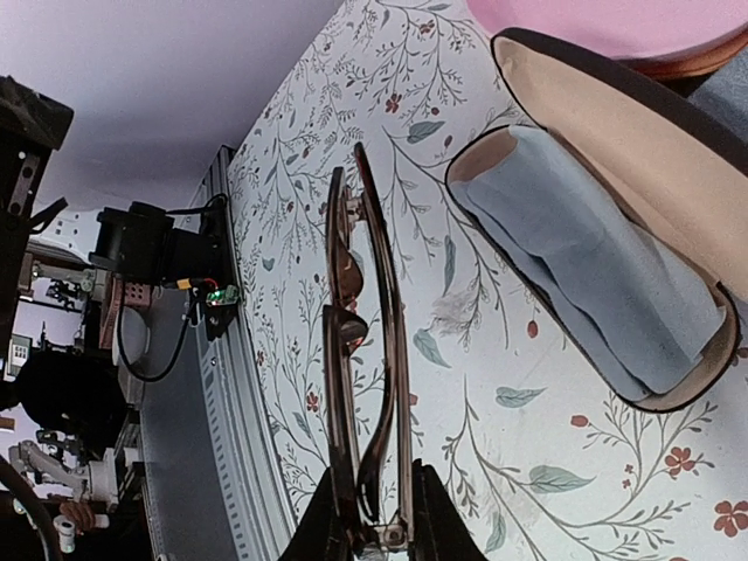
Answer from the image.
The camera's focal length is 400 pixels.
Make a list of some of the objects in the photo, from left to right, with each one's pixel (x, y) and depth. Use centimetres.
- open eyeglasses case: [623, 210]; 14.2 cm
- light blue cleaning cloth: [645, 319]; 12.5 cm

